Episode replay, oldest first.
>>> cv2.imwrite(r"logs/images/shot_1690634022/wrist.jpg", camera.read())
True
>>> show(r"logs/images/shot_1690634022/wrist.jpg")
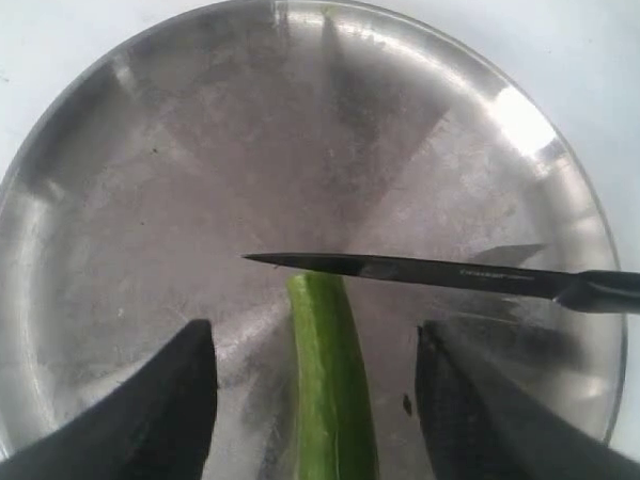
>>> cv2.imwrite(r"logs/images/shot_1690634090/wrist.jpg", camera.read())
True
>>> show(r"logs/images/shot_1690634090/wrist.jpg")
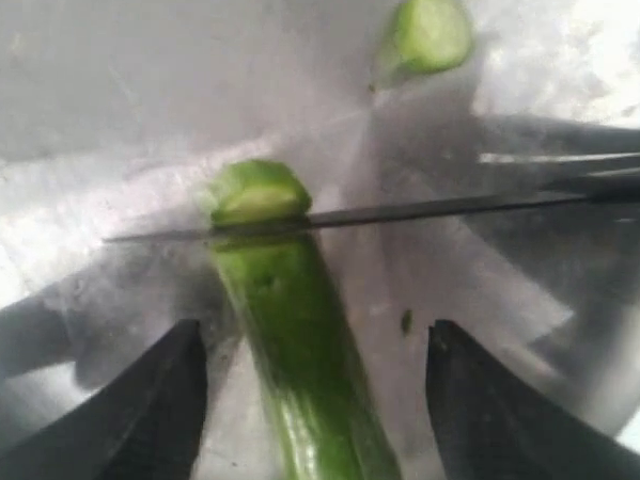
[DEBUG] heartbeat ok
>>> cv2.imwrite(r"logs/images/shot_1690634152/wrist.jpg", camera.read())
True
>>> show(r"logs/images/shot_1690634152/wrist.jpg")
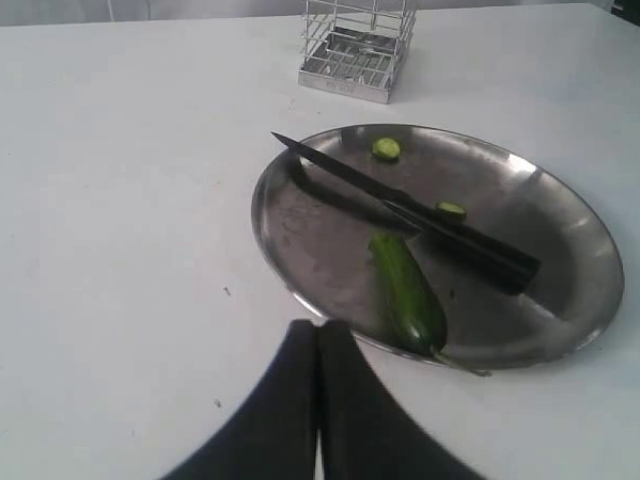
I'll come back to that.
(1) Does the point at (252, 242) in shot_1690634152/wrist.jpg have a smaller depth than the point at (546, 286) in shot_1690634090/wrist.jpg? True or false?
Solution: false
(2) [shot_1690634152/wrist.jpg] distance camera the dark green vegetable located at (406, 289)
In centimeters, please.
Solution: 30.5 centimetres
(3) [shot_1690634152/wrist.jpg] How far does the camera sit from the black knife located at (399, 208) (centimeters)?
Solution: 38.4 centimetres
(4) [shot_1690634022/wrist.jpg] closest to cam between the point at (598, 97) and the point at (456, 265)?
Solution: the point at (456, 265)
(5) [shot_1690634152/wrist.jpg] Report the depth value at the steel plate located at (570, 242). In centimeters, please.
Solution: 38.2 centimetres
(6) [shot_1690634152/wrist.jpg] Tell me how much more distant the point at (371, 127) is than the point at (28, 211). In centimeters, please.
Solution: 10.4 centimetres
